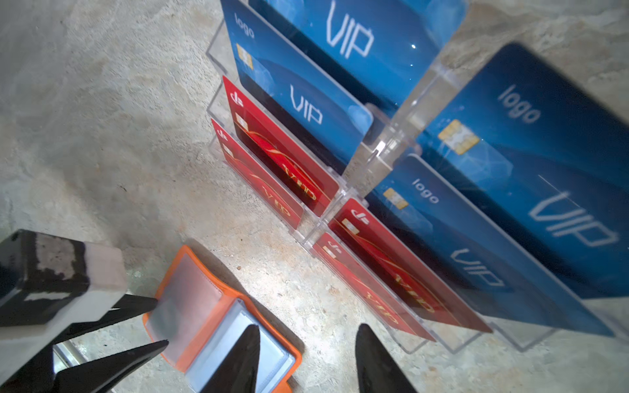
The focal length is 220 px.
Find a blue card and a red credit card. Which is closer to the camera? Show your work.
Blue card: at (326, 118), depth ~ 10.0 cm
Red credit card: at (237, 152), depth ~ 15.9 cm
Comparison: 10.0 < 15.9
Closer to the camera: blue card
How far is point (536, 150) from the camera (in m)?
0.067
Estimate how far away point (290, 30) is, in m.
0.098
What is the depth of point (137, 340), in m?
0.239
